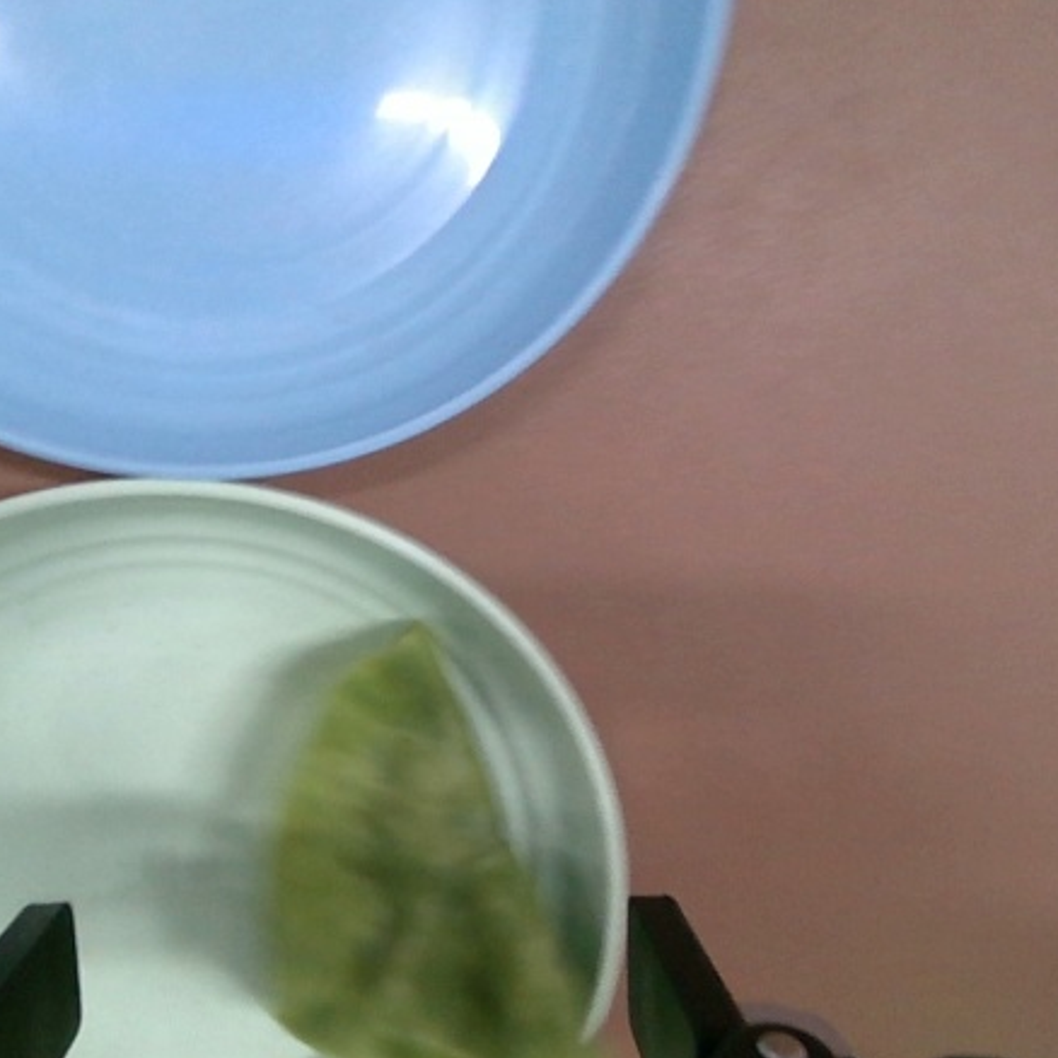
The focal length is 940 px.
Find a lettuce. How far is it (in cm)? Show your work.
Position in the image: (407, 919)
Opposite edges: (272, 975), (524, 866)
Size in the image = √((524 − 272)² + (975 − 866)²) = 275 px
True size ≈ 6.3 cm
Distance = focal length × true size ÷ size in the image = 940 × 6.3 ÷ 275 = 21.5 cm
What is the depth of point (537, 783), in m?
0.215
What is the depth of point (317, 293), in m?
0.193
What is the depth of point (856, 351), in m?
0.222
